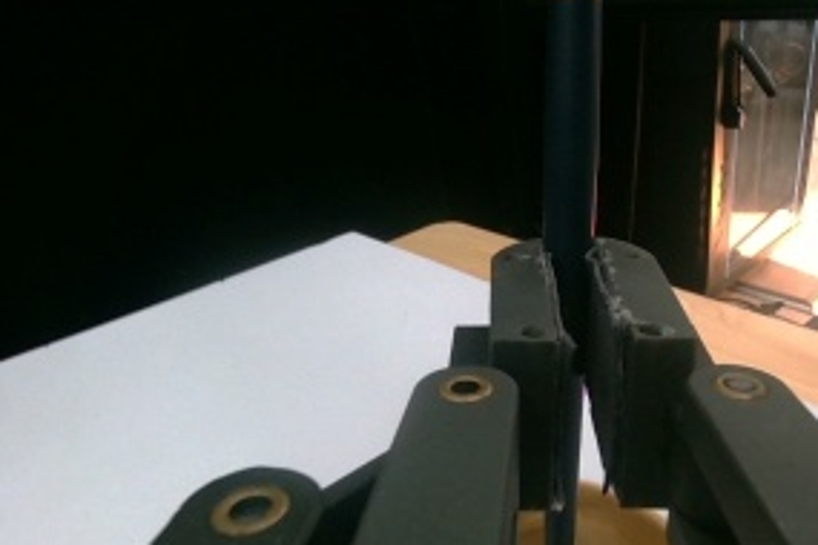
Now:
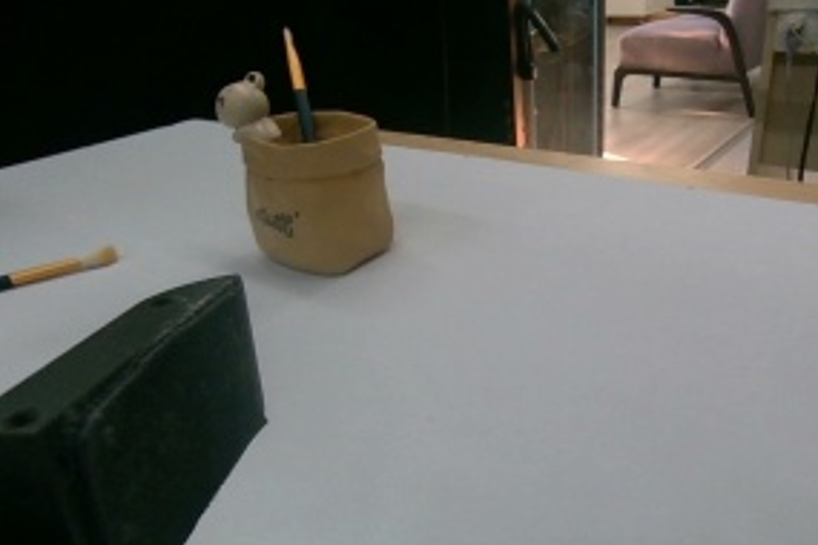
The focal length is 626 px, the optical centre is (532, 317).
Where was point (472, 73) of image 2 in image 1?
[667, 121]
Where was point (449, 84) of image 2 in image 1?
[640, 135]
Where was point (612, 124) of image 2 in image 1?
[804, 160]
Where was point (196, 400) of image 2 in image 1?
on the gripper
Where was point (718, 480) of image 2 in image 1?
out of view
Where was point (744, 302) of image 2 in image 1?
out of view
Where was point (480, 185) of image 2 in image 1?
out of view
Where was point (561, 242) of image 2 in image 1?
out of view
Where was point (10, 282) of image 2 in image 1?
out of view
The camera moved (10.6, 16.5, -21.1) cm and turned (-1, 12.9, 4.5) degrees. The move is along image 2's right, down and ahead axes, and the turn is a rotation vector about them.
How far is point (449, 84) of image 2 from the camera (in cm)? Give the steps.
Match in image 1: (640, 135)
Lens distortion: small
Without the rotation = (640, 135) rotated by (1, -12.9, -4.5) degrees = (483, 123)
Shift in y = 123 - 84 = 39 px
Pixels from centre = 123 - 317 = -194 px
Depth = (focal length * move down - pixels from centre * move ahead) / shift = (626 * 16.5 - (-194) * (-21.1)) / 39 = (10329 - 4093.4) / 39 = 6235.6 / 39 = 159.9 cm
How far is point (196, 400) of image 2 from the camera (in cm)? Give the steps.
Match in image 1: it moves with the camera, so can't triangulate
Depth by eye ≈ 7.6 cm
